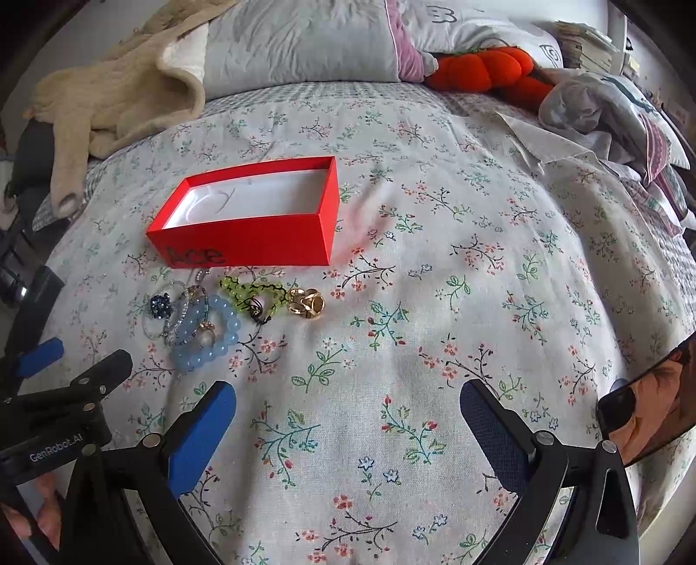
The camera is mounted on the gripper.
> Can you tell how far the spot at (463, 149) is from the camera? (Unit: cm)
36.5 cm.
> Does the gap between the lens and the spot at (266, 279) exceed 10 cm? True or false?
True.
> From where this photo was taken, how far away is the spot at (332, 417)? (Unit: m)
0.159 m.
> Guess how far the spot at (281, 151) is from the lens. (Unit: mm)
364 mm.
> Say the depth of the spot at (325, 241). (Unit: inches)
8.1 in.
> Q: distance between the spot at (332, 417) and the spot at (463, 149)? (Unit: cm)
44.1 cm.
